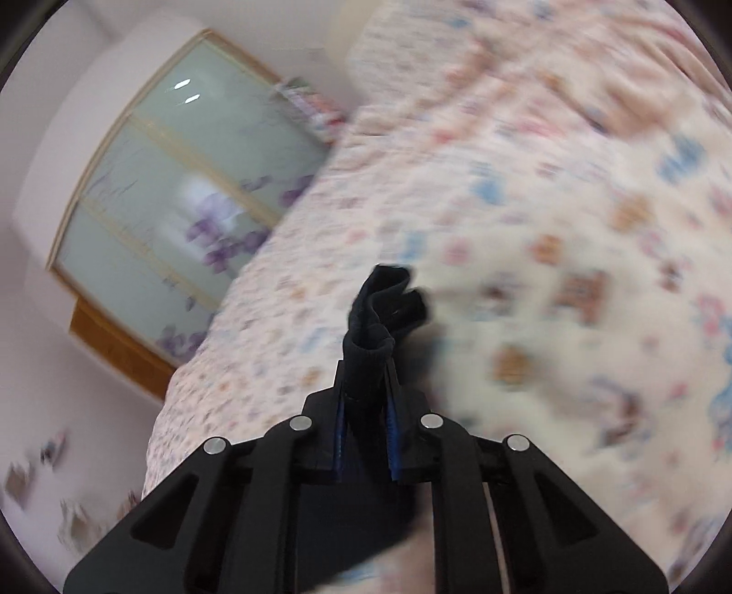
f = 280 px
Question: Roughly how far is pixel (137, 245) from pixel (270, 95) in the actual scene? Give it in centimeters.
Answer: 158.6

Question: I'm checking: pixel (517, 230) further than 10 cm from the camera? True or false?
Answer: True.

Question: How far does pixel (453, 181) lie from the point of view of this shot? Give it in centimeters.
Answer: 29.4

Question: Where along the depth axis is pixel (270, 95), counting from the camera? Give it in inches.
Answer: 65.6

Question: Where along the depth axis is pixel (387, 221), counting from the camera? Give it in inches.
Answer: 15.0

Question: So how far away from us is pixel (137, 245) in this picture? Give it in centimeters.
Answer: 170.2

